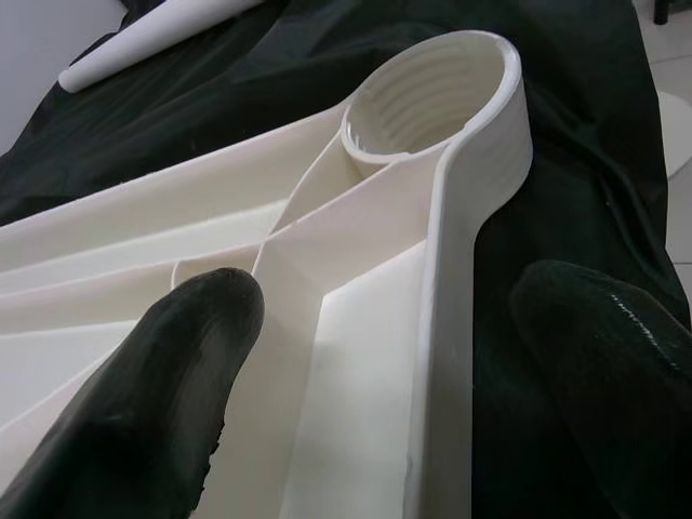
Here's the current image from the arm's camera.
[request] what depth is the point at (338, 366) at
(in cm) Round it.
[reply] 14 centimeters.
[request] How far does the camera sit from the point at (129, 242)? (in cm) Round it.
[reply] 26 centimeters.
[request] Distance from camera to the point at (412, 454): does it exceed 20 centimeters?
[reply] No.
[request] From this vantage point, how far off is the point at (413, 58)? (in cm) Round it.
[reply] 16 centimeters.
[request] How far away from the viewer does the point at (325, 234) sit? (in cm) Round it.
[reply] 15 centimeters.
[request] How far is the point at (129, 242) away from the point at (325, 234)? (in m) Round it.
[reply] 0.17 meters.
